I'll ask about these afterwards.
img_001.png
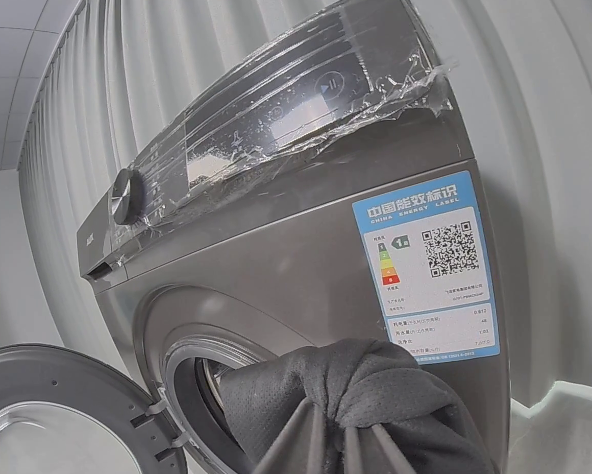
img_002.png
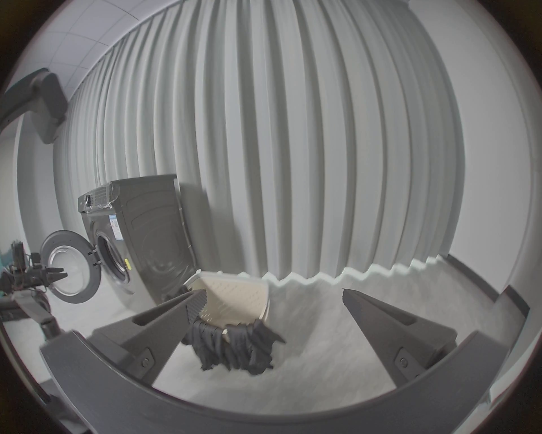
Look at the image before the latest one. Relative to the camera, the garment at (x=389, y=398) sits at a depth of 6.9 cm.
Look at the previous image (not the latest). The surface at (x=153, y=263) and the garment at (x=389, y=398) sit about 27.7 cm from each other.
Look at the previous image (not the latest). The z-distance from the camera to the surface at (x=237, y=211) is 19.8 cm.
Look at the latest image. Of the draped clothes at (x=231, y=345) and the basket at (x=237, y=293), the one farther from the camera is the basket.
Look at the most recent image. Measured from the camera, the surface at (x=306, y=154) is 77.1 cm away.
